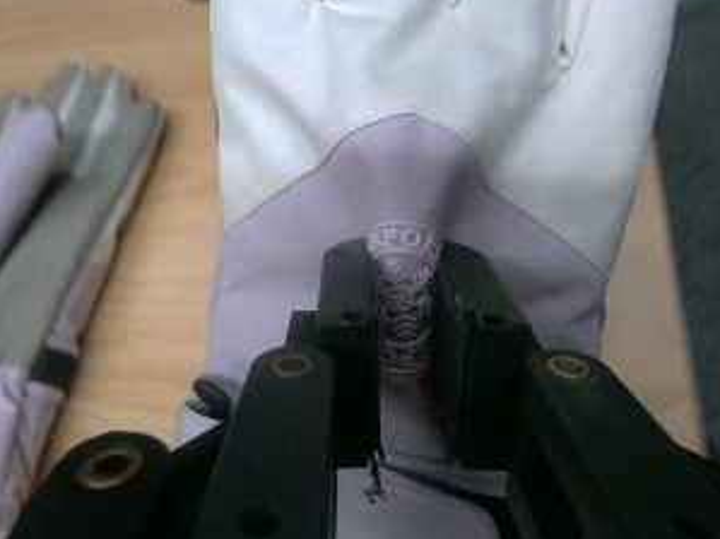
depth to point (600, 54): 9 centimetres
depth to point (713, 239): 85 centimetres
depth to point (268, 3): 10 centimetres
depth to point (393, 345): 9 centimetres
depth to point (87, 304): 24 centimetres
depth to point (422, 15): 9 centimetres
